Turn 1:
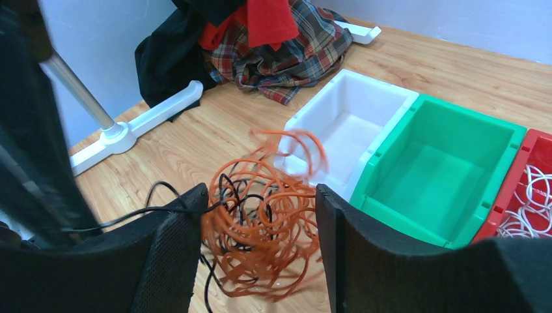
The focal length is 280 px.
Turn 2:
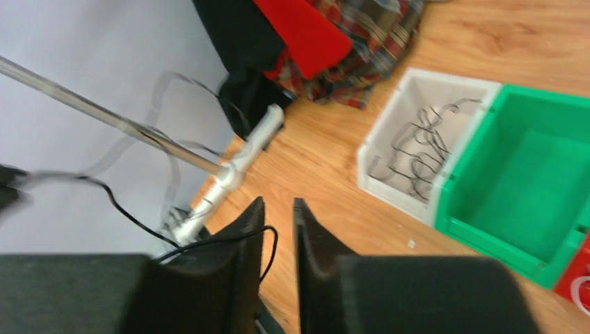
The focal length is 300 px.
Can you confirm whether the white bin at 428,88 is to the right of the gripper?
Yes
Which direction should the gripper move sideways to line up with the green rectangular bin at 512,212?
Right
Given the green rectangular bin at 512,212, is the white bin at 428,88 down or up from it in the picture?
Up
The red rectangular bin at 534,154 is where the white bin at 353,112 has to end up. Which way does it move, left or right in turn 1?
Right
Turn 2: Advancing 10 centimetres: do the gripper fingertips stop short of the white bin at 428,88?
Yes
